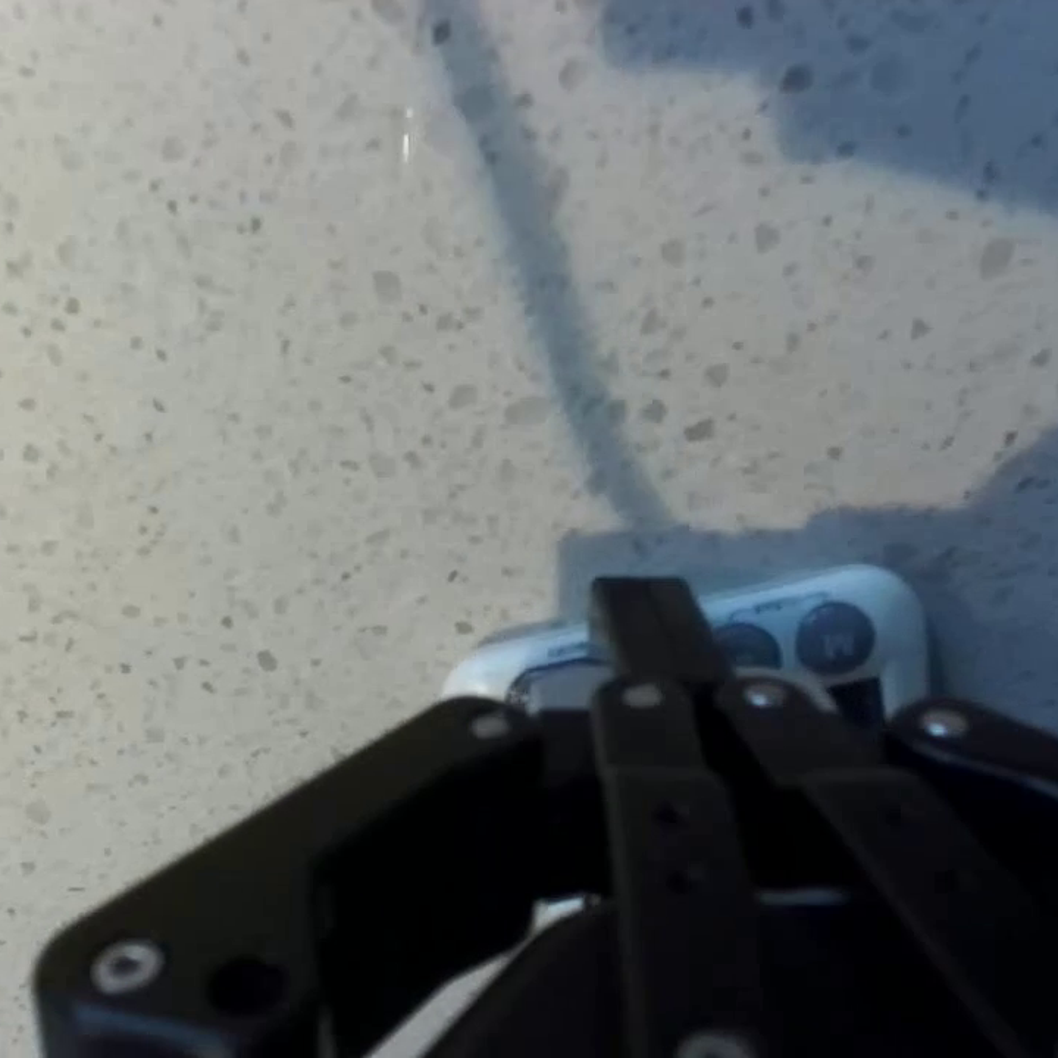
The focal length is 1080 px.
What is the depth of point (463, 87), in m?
0.150
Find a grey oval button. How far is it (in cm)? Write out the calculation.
Pixel: (838, 629)
Endpoints: (795, 638), (873, 638)
Size in pixels = 873 − 795 = 78 px
Physical size ≈ 1.3 cm
Distance = focal length × physical size ÷ size in pixels = 1080 × 1.3 ÷ 78 = 18.0 cm
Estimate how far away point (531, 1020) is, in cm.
8.2
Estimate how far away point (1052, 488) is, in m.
0.178
